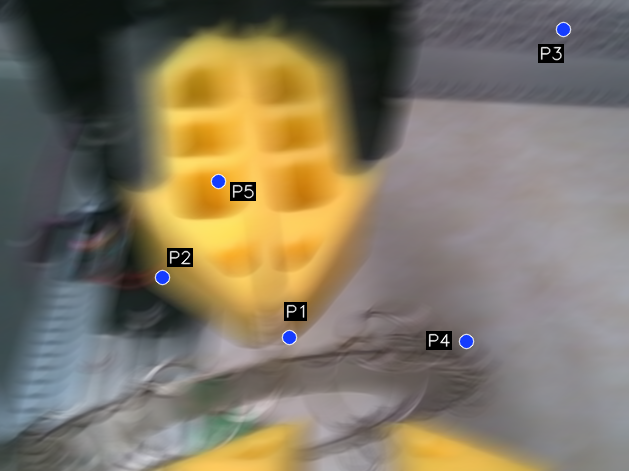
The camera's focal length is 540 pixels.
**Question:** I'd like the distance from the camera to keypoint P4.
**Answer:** about 441 millimeters

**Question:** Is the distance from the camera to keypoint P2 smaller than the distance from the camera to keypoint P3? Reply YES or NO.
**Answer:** YES

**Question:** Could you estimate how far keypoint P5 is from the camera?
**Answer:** about 112 millimeters

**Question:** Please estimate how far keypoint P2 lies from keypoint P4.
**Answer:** about 366 millimeters

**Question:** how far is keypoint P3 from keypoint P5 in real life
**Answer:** about 742 millimeters

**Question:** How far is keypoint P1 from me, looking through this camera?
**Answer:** about 112 millimeters

